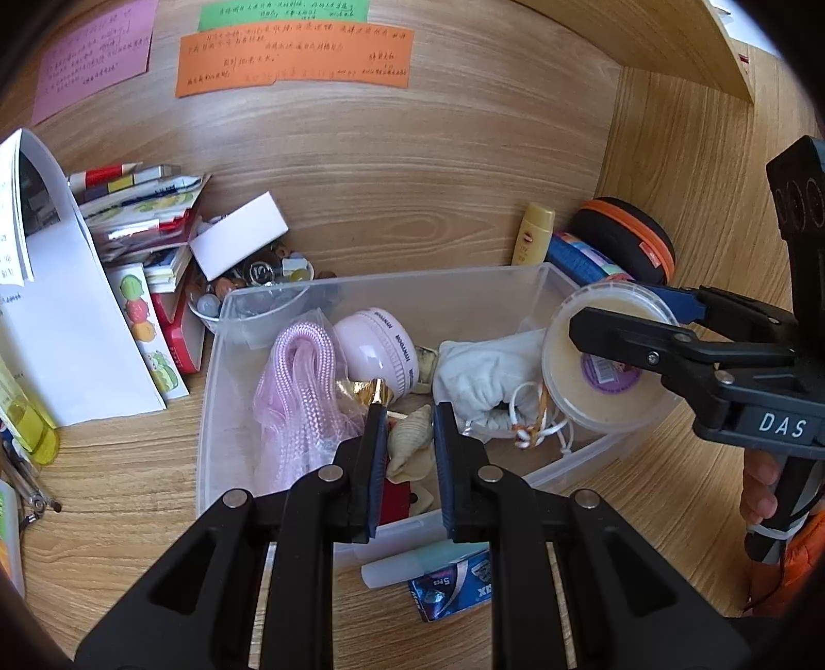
- Which image direction, left or right, takes a centred tool away from the white box seen at (237, 240)?
= right
- If a background remover erased everything farther away than the nearer of the white cloth pouch and the seashell, would the white cloth pouch be erased?
= yes
- Using a camera frame where z increases straight out from the lens, is the z value of the seashell larger than that of the white cloth pouch?
= no
